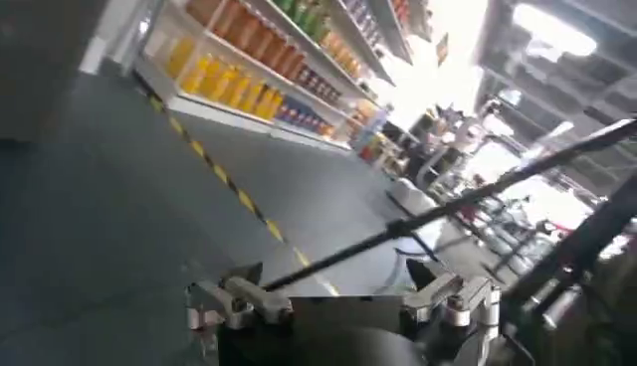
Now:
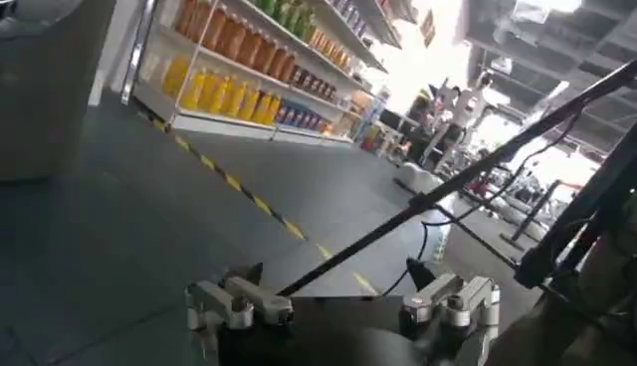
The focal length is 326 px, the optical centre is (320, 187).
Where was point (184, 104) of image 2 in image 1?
[184, 87]
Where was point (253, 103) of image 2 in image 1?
[255, 96]
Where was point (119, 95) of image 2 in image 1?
[119, 68]
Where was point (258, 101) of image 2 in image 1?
[260, 95]
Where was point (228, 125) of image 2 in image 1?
[227, 115]
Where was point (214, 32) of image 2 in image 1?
[225, 19]
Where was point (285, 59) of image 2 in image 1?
[294, 57]
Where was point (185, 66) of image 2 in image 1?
[191, 48]
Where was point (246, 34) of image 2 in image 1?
[258, 26]
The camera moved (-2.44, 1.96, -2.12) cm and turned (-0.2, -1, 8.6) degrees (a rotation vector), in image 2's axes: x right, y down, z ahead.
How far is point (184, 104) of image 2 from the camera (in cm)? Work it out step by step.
In image 1: (184, 87)
Lens distortion: small
With the camera's turn undone = (184, 87) rotated by (0.2, 1, -8.6) degrees = (177, 107)
Shift in x = 177 − 184 = -7 px, too small to triangulate
Depth by eye ≈ 160.0 cm
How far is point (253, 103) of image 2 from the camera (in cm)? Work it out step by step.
In image 1: (255, 96)
Lens distortion: small
With the camera's turn undone = (255, 96) rotated by (0.2, 1, -8.6) degrees = (248, 105)
Shift in x = 248 − 253 = -5 px, too small to triangulate
Depth by eye ≈ 202.6 cm
